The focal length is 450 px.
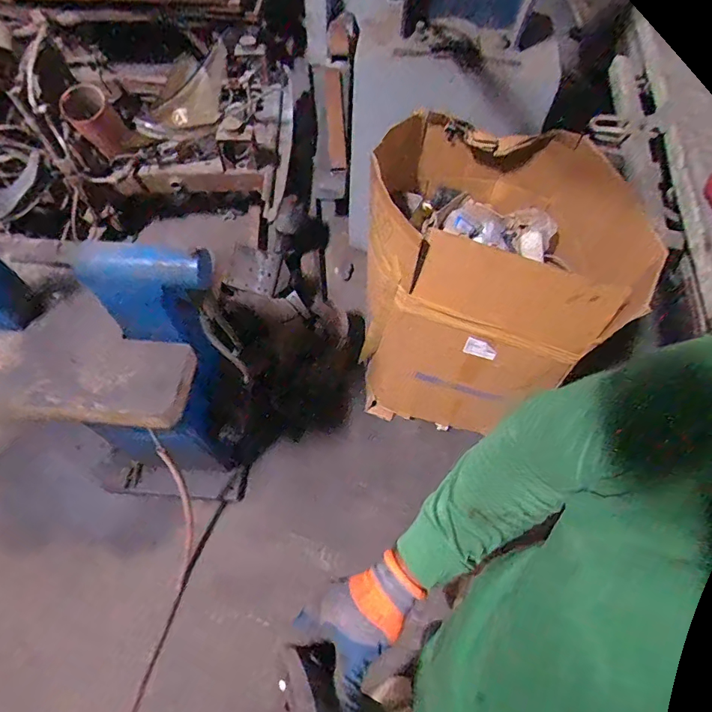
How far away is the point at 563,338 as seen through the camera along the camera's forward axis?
3.666ft

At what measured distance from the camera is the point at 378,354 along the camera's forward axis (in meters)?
1.427

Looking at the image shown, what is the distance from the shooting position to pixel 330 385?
1.560m

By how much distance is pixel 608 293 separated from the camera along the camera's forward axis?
0.993 meters

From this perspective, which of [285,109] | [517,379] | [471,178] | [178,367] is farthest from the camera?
[285,109]

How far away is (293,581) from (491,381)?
0.834 meters

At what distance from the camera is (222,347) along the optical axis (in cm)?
96.3

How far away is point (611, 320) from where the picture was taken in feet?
3.416

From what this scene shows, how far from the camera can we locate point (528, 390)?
1.300 metres

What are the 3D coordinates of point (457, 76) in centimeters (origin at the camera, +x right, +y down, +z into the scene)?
(29.0, -79.7, 129.0)

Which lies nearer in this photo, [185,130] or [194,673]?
[194,673]

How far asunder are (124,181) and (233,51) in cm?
73.8

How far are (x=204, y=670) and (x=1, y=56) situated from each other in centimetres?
211.6

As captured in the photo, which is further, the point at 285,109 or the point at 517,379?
the point at 285,109

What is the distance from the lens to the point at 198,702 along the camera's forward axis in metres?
1.197

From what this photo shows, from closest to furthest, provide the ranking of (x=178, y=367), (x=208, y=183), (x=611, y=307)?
(x=178, y=367), (x=611, y=307), (x=208, y=183)

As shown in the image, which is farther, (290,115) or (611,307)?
(290,115)

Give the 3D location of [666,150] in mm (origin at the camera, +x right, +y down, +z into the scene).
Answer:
(697, -461, 1013)

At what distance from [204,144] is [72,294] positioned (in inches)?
48.82

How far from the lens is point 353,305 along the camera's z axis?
76.20 inches

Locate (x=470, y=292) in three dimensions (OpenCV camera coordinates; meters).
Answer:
(0.282, -0.156, 1.114)

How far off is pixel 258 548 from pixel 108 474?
60.2cm

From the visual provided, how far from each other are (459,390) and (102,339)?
0.977 metres
